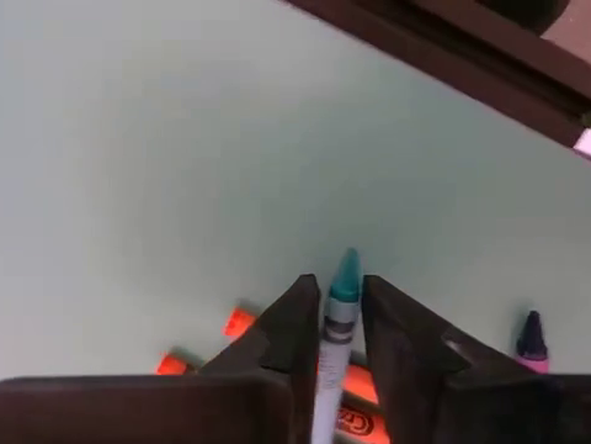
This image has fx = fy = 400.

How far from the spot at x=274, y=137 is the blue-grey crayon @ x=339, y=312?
48 millimeters

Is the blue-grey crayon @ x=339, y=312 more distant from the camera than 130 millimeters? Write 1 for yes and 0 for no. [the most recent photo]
0

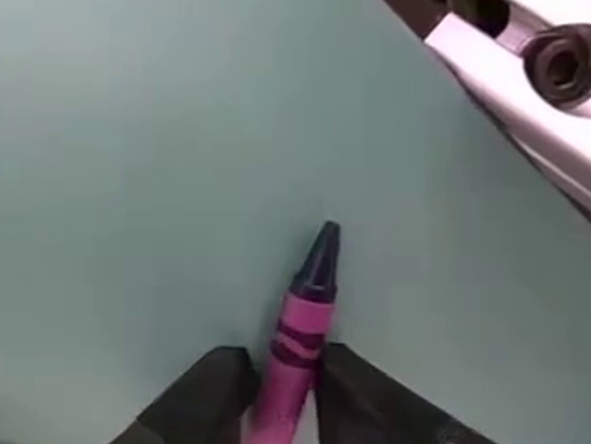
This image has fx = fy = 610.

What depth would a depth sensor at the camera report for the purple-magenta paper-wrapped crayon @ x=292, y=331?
91 millimeters

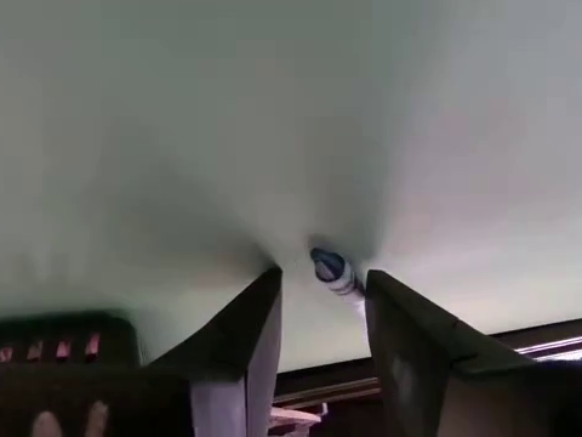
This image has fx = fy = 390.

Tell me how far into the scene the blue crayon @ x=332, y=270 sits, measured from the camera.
102 millimeters

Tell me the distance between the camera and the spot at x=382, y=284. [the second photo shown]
94 millimeters

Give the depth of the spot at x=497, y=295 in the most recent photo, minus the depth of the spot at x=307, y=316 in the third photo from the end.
70 millimeters

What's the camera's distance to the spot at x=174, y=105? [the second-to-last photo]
79 millimeters

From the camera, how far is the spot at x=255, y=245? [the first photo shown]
114 millimeters

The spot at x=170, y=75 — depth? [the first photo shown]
104 millimeters

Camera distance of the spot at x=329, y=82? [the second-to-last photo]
82 millimeters

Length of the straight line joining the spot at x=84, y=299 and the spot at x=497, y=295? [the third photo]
140 millimeters

